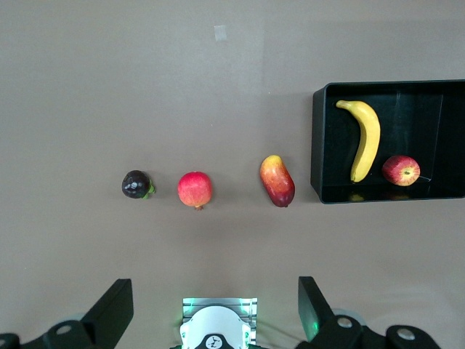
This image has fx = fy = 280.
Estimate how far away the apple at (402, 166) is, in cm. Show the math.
Real size ≈ 6.7 cm
Endpoints: (394, 184), (408, 156)
Apparent size = √((408 − 394)² + (184 − 156)²) = 31 px
Depth = focal length × real size ÷ apparent size = 280 × 6.7 ÷ 31 = 60.5 cm
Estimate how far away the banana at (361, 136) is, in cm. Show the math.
Real size ≈ 15.6 cm
Endpoints: (354, 100), (368, 169)
Apparent size = √((368 − 354)² + (169 − 100)²) = 70 px
Depth = focal length × real size ÷ apparent size = 280 × 15.6 ÷ 70 = 62.4 cm
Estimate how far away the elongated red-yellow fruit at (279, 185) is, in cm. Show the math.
Real size ≈ 11.4 cm
Endpoints: (266, 158), (288, 204)
Apparent size = √((288 − 266)² + (204 − 158)²) = 51 px
Depth = focal length × real size ÷ apparent size = 280 × 11.4 ÷ 51 = 62.6 cm
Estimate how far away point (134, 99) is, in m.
0.61
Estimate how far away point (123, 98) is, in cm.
61.0
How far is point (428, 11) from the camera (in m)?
0.59
